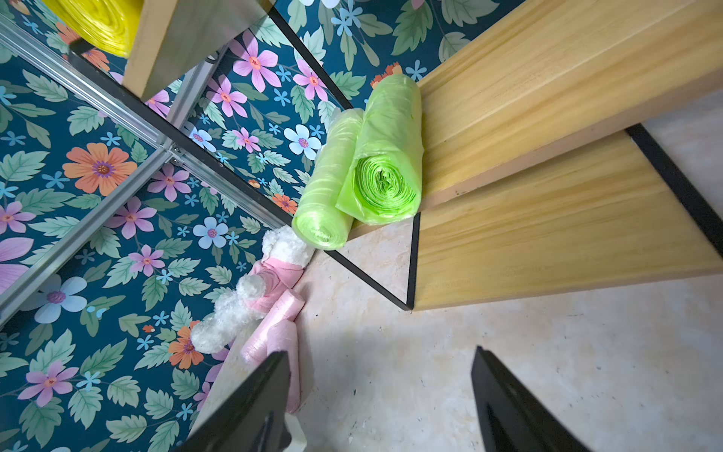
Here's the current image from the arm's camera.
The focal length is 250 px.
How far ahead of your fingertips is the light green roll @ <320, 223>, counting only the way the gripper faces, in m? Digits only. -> 0.116
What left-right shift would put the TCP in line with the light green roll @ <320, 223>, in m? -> 0.043 left
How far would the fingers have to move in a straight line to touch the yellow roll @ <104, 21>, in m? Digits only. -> 0.212
